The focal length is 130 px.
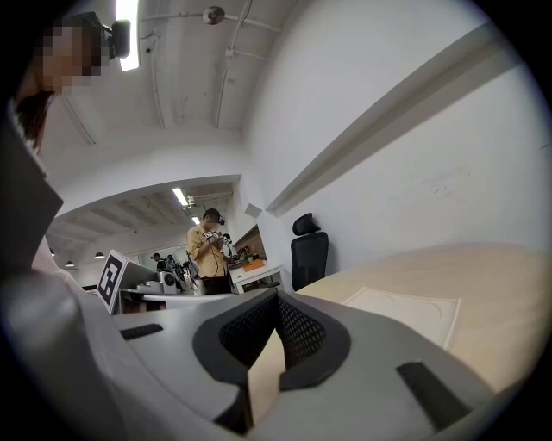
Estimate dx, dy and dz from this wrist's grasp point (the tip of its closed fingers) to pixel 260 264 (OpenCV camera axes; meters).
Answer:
(-0.213, 0.445, 1.417)

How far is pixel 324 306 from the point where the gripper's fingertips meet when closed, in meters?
0.048

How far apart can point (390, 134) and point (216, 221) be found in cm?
168.5

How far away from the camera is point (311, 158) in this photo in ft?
2.689

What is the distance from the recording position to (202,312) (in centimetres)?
6.0

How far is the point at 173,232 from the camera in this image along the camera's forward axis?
4.948 meters

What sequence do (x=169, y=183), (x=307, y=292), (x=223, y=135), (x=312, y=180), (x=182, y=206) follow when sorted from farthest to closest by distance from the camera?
(x=182, y=206) → (x=223, y=135) → (x=169, y=183) → (x=312, y=180) → (x=307, y=292)

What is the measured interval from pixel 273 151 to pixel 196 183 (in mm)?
1155

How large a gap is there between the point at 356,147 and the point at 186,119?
2485 millimetres

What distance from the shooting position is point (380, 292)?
25.6cm

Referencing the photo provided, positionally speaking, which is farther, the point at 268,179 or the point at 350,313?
the point at 268,179

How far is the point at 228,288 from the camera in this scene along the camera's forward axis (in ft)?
4.661

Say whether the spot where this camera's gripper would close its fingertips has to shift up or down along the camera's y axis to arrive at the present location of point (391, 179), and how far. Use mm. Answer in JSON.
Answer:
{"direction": "up", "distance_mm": 278}

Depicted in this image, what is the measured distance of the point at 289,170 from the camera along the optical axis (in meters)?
1.065

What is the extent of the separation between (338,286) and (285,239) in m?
1.166

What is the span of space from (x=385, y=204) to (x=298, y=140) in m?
0.725

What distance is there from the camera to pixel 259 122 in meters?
1.357

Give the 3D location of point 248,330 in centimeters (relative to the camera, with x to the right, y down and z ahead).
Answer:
(-1.9, 6.7, 6.8)

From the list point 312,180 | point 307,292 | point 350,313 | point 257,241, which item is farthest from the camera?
point 257,241

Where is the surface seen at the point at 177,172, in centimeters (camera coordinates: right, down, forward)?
(-130.3, -64.5, 138.3)

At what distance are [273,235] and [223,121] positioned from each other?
1951 millimetres

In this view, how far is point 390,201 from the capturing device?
57.5cm

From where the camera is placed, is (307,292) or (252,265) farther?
(252,265)

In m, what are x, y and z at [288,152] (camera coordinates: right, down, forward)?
(0.075, -0.591, 1.019)

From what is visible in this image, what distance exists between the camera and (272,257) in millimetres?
1730

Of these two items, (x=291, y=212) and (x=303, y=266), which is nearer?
(x=303, y=266)

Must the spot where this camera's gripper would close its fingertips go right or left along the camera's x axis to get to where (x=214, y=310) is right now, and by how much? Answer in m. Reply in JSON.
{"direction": "left", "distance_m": 0.031}
